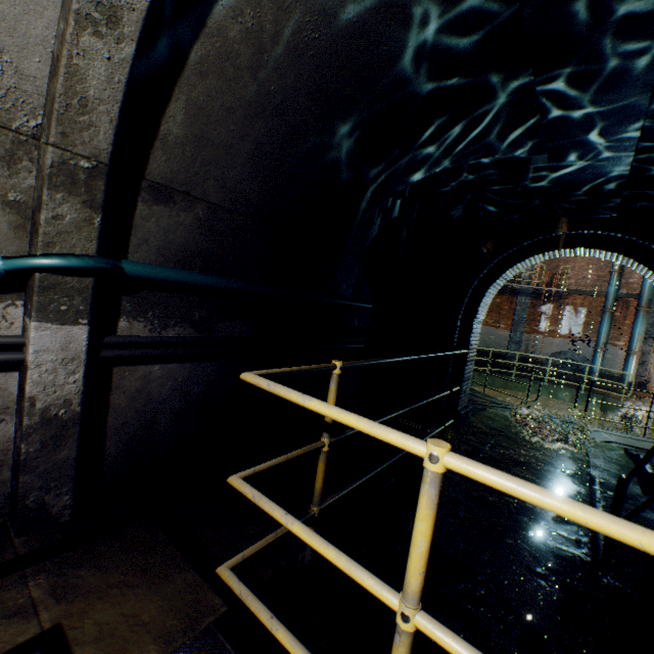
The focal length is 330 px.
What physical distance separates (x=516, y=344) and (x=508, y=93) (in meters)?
18.8

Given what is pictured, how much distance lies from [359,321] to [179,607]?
14.2 ft

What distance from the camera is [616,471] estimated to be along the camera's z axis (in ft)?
20.7

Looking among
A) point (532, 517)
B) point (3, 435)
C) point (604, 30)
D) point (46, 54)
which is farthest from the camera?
point (532, 517)

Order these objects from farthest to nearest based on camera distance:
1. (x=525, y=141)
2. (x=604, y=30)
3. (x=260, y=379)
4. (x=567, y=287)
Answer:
(x=567, y=287), (x=525, y=141), (x=604, y=30), (x=260, y=379)

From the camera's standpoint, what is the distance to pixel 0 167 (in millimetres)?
1693

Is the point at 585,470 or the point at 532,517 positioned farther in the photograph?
the point at 585,470

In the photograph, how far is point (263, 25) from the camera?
6.68ft

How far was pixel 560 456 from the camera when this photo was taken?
7086mm

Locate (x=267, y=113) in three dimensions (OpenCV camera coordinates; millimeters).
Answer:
(-451, -1609, 2469)

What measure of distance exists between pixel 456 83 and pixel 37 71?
303cm

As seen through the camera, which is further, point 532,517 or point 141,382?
point 532,517

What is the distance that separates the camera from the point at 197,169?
94.2 inches

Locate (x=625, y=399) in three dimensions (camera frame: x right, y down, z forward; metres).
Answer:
(13.15, 3.17, 14.39)

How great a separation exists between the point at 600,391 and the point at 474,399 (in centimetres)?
963

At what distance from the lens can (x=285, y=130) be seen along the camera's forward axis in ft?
8.67

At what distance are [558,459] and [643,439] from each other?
3.73 m

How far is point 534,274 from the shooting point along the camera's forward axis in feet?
61.3

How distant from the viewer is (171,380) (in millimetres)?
2691

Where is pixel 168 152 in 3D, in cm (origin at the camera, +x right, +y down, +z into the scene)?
(-107, -118, 221)

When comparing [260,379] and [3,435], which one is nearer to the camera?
[260,379]

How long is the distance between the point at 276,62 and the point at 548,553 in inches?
224

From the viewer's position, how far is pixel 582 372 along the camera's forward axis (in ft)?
57.6
